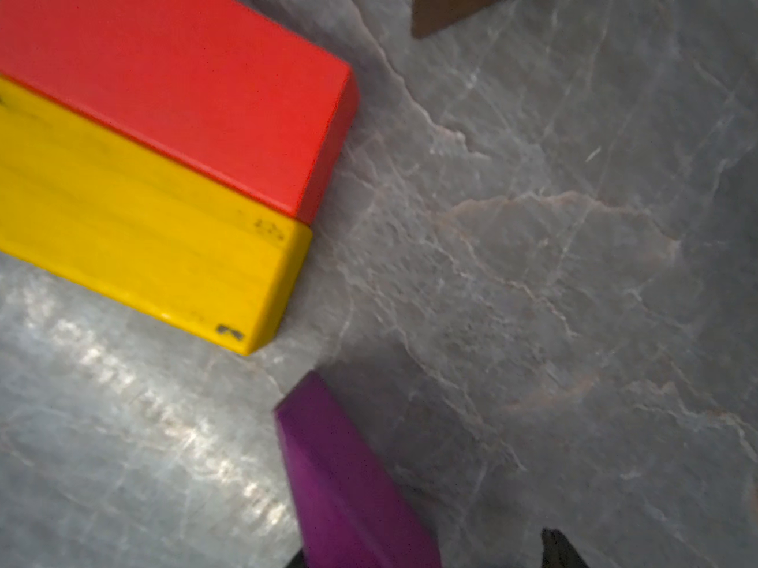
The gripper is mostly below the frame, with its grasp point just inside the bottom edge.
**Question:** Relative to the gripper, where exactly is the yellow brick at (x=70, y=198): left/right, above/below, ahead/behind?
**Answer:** Left: 6.9 cm, up: 7.7 cm, forward: 1.4 cm.

